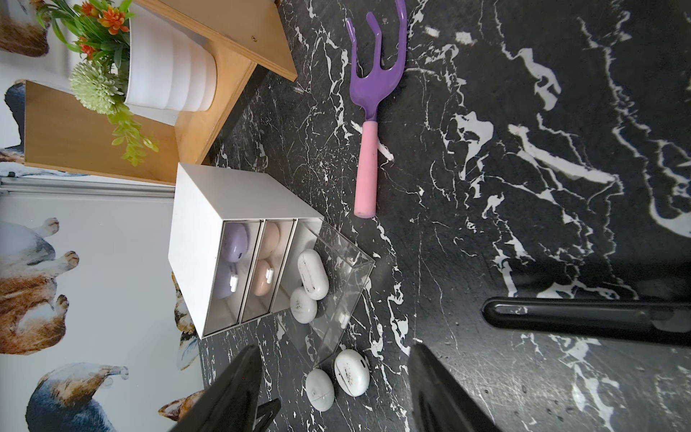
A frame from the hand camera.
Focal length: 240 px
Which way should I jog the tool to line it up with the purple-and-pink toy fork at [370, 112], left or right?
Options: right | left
right
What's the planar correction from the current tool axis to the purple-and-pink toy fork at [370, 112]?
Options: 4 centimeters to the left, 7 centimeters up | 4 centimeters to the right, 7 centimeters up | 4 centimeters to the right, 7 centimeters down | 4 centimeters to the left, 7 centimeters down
4 centimeters to the right, 7 centimeters up
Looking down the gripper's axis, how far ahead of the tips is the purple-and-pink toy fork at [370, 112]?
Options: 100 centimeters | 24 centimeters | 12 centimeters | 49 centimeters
24 centimeters
